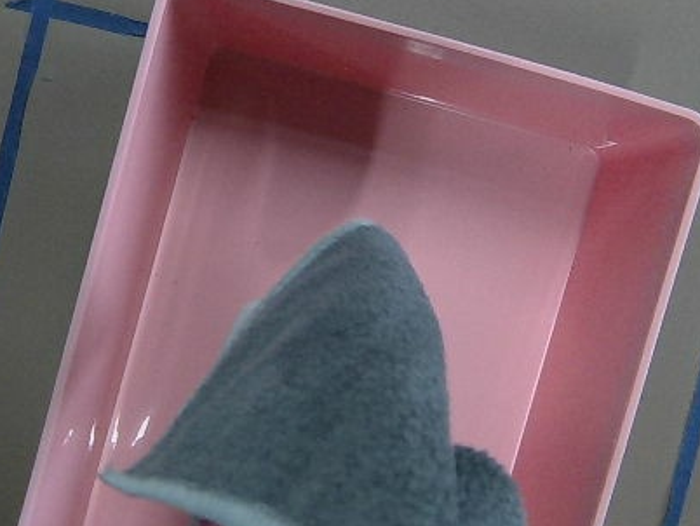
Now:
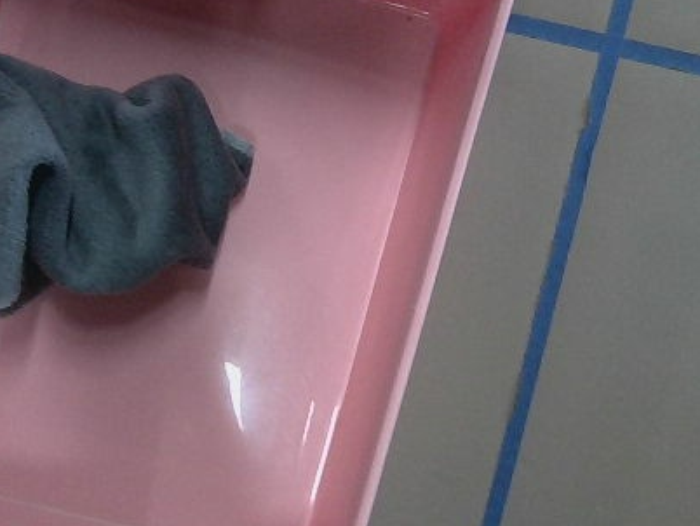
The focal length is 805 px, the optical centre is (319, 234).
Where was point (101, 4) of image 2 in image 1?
[282, 131]
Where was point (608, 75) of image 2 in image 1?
out of view
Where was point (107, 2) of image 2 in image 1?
[287, 129]
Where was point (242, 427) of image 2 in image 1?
out of view
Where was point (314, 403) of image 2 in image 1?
hidden
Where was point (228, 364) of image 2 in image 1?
hidden
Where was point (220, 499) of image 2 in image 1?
out of view
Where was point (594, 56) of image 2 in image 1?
out of view
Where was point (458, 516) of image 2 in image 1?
out of view
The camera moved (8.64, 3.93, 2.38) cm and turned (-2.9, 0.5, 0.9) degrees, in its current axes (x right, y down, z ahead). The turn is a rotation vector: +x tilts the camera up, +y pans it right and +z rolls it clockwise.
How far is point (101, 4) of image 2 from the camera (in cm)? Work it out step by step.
Match in image 1: (282, 131)
Lens distortion: small
Without the rotation = (282, 131) rotated by (2.9, -0.5, -0.9) degrees = (273, 90)
Disparity in x = 273 - 101 = 172 px
Pixels from centre = 273 - 319 = -46 px
Depth = (focal length * move right - pixels from centre * move ahead) / disparity = (805 * 8.64 - (-46) * 2.38) / 172 = (6955.2 - (-109.48)) / 172 = 7064.68 / 172 = 41.1 cm
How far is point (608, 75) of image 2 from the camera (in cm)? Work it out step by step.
Match in image 1: out of view, so can't triangulate
Depth by eye ≈ 42.5 cm
